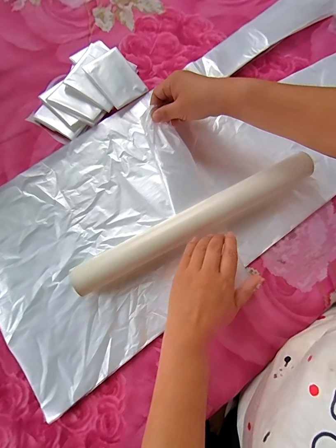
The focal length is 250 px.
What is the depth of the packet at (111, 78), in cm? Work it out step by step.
Opposite edges: (100, 56), (133, 101)
Actual size ≈ 8.7 cm
Size in pixels = √((133 − 100)² + (101 − 56)²) = 56 px
Depth = focal length × actual size ÷ size in pixels = 250 × 8.7 ÷ 56 = 38.8 cm
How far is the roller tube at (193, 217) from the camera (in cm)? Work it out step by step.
Opposite edges: (72, 287), (314, 162)
Actual size ≈ 37.3 cm
Size in pixels = √((314 − 72)² + (287 − 162)²) = 272 px
Depth = focal length × actual size ÷ size in pixels = 250 × 37.3 ÷ 272 = 34.3 cm
